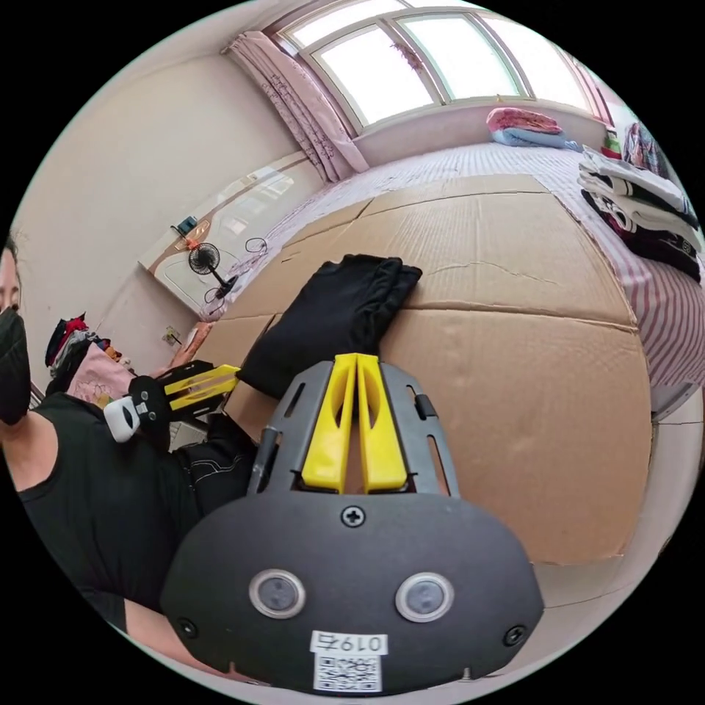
How far back from the lens is pixel (335, 341)? Use a full sentence. The camera is separated from pixel (335, 341) by 33.8 centimetres.
Depth estimate for pixel (219, 294), please. Use a full sentence. The range from the camera to pixel (219, 294) is 134.8 centimetres.
Looking at this photo, is pixel (334, 209) or pixel (453, 446) farther from where the picture was taken? Use a full sentence. Comparing pixel (334, 209) with pixel (453, 446), the object at greater depth is pixel (334, 209).
which is deeper pixel (520, 340) or pixel (277, 189)
Use a full sentence. Between pixel (520, 340) and pixel (277, 189), the one lying at greater depth is pixel (277, 189).
please estimate depth for pixel (494, 290)
Use a full sentence. Measured from the camera, pixel (494, 290) is 30.8 centimetres away.
Let me check the distance from pixel (277, 189) to pixel (219, 294). Use a full sentence. From pixel (277, 189) to pixel (219, 294) it is 179.2 centimetres.
